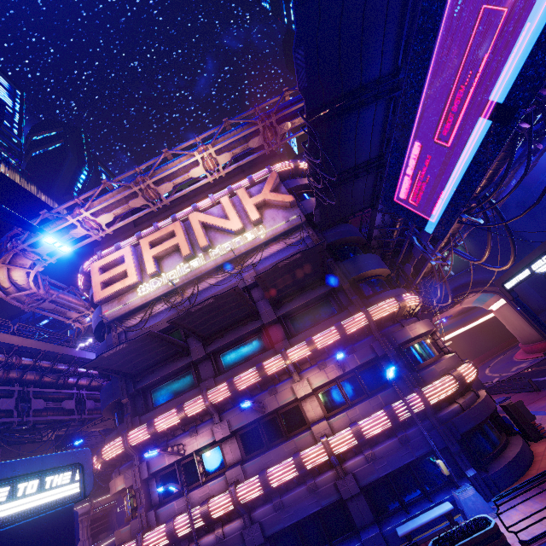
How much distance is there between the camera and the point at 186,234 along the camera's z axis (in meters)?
20.1

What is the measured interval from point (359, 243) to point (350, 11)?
13.8m

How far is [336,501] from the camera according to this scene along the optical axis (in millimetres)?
13133

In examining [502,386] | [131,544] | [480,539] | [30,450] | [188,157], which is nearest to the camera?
[480,539]

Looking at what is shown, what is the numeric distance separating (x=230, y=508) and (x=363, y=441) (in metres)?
7.05

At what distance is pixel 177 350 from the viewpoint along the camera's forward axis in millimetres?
16250

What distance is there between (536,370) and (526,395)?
1124 cm

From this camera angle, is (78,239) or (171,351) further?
(78,239)

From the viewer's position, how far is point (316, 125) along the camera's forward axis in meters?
11.9

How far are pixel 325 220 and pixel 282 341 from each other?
8293mm

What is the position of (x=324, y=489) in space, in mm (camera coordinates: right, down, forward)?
(2471, 10354, 13070)

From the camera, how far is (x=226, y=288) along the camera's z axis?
62.1ft

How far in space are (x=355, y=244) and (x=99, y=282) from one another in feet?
60.7

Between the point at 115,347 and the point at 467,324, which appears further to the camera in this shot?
the point at 467,324

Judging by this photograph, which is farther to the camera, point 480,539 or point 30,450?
point 30,450

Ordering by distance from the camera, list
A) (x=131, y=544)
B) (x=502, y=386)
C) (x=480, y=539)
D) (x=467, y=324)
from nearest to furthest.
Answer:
(x=480, y=539)
(x=131, y=544)
(x=502, y=386)
(x=467, y=324)

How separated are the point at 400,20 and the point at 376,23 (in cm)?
96

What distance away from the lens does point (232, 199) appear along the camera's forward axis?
2094 centimetres

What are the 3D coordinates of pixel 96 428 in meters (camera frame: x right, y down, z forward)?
(-14.98, 13.24, 23.22)

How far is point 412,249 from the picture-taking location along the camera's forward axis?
63.8ft

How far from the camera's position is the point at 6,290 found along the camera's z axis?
2225cm

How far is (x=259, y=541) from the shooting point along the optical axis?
12.6m

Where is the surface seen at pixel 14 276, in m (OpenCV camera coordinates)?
(-20.49, 0.30, 21.67)
